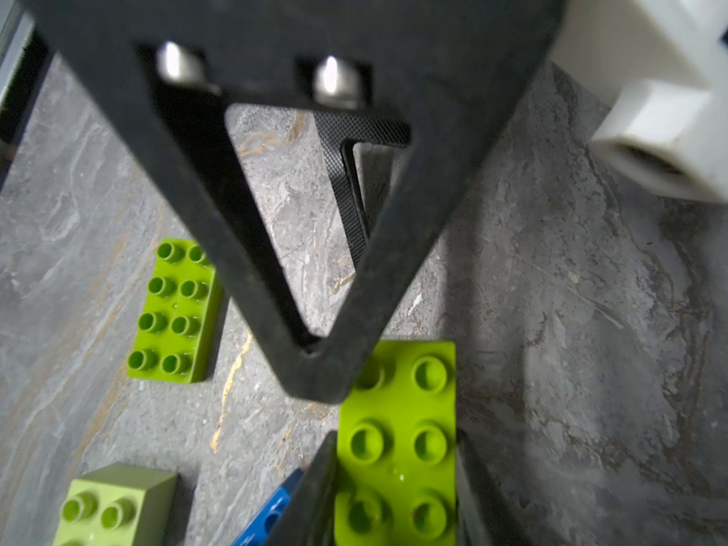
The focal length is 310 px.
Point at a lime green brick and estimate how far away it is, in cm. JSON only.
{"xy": [395, 499], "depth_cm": 7.9}
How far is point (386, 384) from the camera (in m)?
0.082
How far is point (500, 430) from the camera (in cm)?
14.1
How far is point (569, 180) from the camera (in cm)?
16.5
